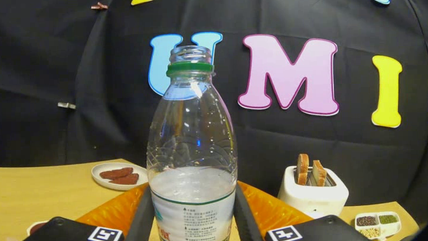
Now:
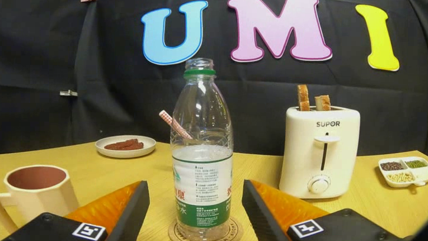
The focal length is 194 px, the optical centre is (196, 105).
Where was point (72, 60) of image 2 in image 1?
[74, 71]
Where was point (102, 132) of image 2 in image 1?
[96, 148]
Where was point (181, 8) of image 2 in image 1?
[194, 37]
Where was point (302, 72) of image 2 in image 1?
[305, 125]
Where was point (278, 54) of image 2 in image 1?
[285, 105]
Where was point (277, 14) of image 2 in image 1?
[292, 60]
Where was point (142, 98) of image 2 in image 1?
[141, 125]
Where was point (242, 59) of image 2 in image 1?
[248, 105]
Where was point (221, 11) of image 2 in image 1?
[234, 48]
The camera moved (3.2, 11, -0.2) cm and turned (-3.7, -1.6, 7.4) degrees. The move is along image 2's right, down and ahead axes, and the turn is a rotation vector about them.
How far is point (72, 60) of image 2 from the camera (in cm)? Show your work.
Match in image 1: (74, 71)
Lens distortion: too large to triangulate
Estimated depth ≈ 98.6 cm
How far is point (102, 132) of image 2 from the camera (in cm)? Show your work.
Match in image 1: (96, 148)
Lens distortion: too large to triangulate
Estimated depth ≈ 94.8 cm
